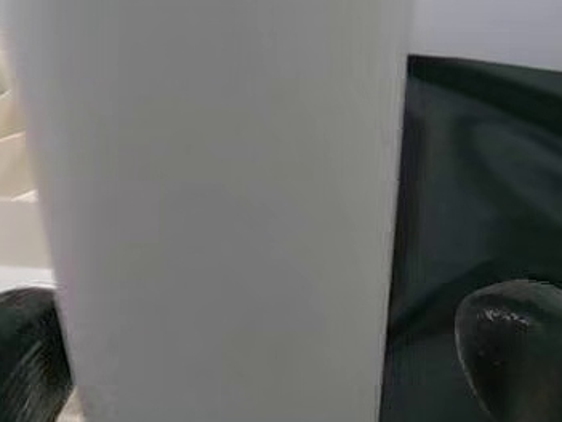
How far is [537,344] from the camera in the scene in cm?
8.2

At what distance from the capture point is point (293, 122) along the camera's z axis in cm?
6.1

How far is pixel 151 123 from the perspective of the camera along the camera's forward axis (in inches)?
2.29

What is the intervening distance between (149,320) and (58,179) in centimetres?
1.7

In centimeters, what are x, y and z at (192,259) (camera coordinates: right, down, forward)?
(-0.8, 0.5, 6.1)

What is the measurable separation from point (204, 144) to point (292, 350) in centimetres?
2.6

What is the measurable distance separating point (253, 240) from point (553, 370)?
4.1 centimetres

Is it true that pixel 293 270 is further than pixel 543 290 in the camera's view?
No

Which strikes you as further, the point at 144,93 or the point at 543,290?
the point at 543,290

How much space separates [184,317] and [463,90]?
482mm

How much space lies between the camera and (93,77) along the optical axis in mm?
59

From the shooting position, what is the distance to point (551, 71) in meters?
0.494

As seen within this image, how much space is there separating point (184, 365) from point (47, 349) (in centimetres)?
2.1

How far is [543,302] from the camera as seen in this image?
0.088 m

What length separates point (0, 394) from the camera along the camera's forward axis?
0.215ft

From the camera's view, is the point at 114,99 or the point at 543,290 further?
the point at 543,290

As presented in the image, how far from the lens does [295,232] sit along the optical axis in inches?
2.53

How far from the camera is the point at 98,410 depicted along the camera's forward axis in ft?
0.251

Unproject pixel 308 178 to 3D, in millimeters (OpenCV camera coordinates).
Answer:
(2, -3, 63)

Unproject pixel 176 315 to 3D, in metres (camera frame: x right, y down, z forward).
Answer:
(-0.010, 0.011, 0.064)
